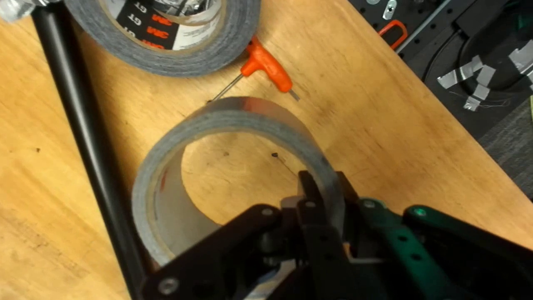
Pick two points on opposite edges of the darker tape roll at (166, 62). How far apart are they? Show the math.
Real span ≈ 11.5 cm
Edges: (93, 38), (251, 38)
Span in pixels = 251 - 93 = 158 px
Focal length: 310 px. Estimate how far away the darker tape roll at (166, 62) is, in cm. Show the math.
Distance from the camera = focal length · real span / span in pixels = 310 · 11.5 / 158 = 22.6 cm
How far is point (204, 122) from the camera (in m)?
0.125
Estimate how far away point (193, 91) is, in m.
0.290
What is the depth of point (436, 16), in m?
0.375
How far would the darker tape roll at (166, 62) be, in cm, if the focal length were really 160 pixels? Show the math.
Distance from the camera = focal length · real span / span in pixels = 160 · 11.5 / 158 = 11.6 cm
